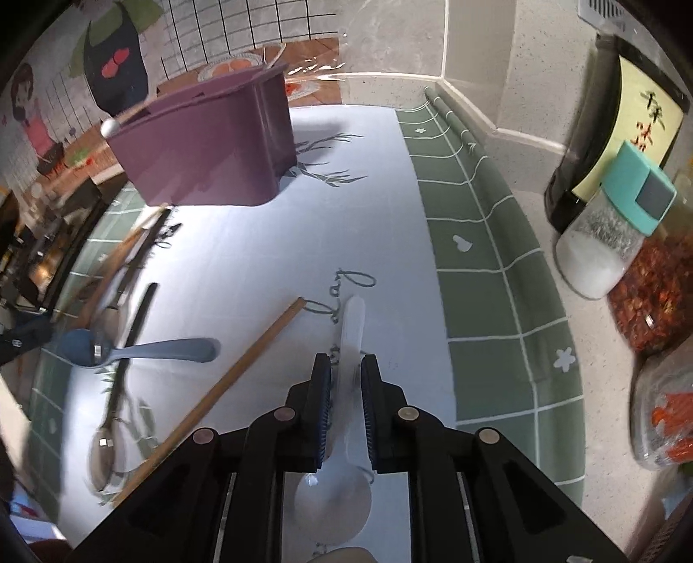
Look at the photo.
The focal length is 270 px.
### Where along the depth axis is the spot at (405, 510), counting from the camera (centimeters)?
9cm.

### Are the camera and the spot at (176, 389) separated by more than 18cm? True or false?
False.

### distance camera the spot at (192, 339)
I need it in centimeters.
15cm.

